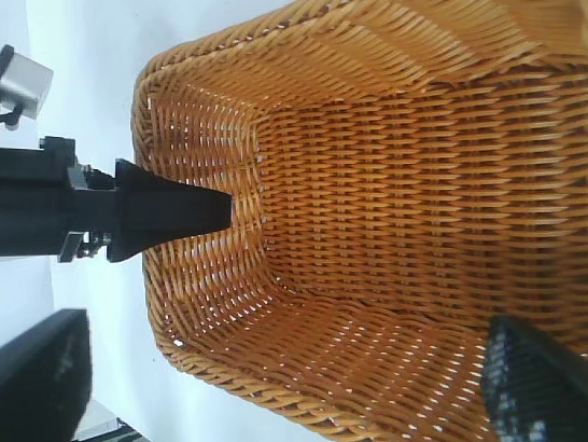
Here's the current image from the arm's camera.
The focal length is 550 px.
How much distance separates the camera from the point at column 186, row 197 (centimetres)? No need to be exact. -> around 30 centimetres
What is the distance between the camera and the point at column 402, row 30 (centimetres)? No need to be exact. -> around 22 centimetres
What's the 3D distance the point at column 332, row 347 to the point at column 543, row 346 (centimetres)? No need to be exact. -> around 20 centimetres
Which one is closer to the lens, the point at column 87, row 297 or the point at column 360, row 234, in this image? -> the point at column 360, row 234
